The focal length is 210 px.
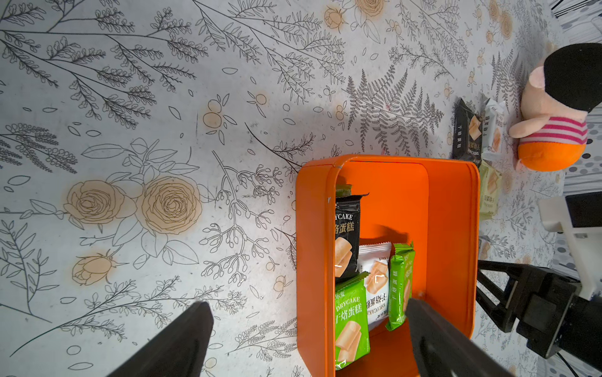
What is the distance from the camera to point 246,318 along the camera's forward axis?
181 millimetres

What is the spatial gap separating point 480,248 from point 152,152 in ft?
1.493

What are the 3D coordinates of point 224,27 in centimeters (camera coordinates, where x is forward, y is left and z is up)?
(16.3, 6.2, 11.7)

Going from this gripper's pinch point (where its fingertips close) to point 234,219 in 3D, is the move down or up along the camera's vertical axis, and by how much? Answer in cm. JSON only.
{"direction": "up", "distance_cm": 2.8}

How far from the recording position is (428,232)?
0.274m

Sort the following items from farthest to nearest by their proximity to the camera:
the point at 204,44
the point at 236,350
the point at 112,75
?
the point at 236,350
the point at 204,44
the point at 112,75

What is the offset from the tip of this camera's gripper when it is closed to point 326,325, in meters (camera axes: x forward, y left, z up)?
(0.058, -0.016, -0.042)

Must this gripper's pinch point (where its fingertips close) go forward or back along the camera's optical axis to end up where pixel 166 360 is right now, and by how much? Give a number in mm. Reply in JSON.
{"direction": "back", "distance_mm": 28}

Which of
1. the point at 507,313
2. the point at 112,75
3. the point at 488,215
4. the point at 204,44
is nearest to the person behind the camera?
the point at 112,75

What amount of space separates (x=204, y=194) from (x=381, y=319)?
0.220m

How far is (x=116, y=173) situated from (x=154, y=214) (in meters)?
0.033

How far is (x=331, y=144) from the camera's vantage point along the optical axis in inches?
8.29

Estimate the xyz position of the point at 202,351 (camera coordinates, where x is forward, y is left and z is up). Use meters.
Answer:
(0.088, 0.043, -0.063)

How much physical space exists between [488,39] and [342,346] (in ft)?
1.464

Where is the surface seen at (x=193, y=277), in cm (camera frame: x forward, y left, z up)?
(16.1, 8.5, -6.3)

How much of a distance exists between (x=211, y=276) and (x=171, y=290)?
2.7 cm

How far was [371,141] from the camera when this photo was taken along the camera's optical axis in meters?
0.233

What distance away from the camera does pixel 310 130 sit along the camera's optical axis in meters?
0.200

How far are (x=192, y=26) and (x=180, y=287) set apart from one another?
18.0 centimetres

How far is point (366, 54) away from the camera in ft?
0.734

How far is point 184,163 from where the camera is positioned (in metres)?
0.155

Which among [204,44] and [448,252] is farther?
[448,252]

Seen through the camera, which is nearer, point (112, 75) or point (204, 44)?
point (112, 75)

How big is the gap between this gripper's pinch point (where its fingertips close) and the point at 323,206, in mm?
68

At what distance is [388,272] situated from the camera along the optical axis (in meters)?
0.227

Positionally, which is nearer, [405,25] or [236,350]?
[236,350]

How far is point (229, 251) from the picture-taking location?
17.2cm
